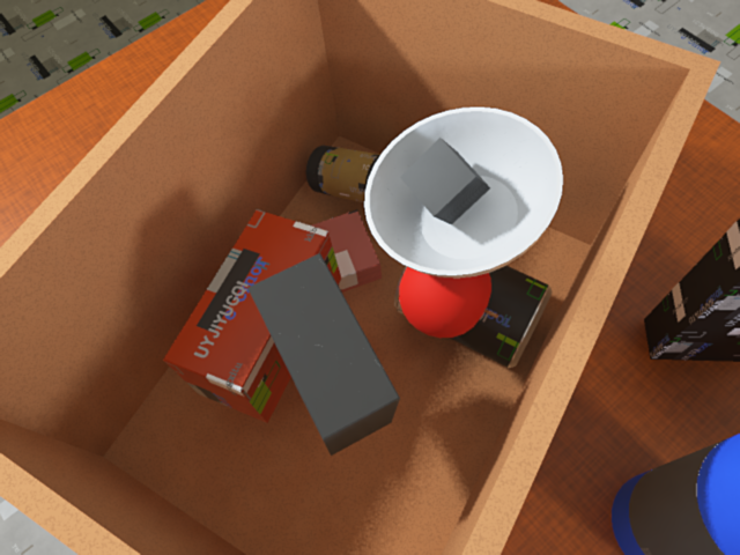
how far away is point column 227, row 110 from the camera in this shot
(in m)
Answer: The camera is 0.435 m from point column 227, row 110.
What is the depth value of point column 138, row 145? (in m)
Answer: I'd say 0.370 m.
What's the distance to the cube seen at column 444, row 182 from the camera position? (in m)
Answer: Looks like 0.381 m.
